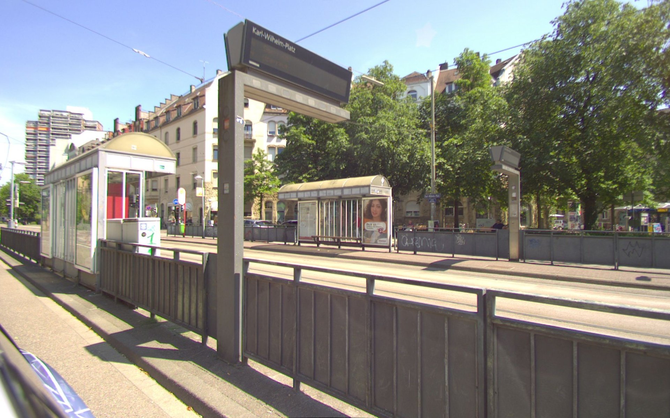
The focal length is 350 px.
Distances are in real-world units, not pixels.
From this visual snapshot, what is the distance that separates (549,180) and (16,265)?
74.2 feet

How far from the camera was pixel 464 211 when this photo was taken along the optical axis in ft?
132

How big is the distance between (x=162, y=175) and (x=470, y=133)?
59.8 feet

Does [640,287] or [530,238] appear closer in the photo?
[640,287]

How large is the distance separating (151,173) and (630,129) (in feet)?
68.3

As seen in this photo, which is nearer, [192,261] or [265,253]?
[192,261]

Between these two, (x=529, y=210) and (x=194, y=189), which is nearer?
(x=529, y=210)

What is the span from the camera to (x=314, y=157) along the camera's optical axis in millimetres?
31381

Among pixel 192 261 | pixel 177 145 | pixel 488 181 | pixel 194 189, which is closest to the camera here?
pixel 192 261

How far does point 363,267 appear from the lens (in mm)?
10640

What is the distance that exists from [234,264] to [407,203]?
34.7 metres

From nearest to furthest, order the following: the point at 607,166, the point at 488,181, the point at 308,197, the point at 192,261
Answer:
the point at 192,261
the point at 308,197
the point at 607,166
the point at 488,181

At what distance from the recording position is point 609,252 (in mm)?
8963

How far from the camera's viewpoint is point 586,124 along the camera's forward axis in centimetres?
1681

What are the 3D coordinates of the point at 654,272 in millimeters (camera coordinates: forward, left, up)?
(8190, -7649, -1495)

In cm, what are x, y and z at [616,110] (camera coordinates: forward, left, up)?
(1351, -1113, 367)

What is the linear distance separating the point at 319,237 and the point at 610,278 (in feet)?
33.3

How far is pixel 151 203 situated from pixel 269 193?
2408 centimetres

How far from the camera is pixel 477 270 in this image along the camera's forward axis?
9.31 metres

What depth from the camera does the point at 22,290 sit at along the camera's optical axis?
7226 mm

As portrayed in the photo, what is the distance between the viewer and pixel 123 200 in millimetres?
6543

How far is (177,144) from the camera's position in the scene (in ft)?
162

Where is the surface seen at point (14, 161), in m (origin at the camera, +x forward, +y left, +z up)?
(16.01, 14.50, 2.06)
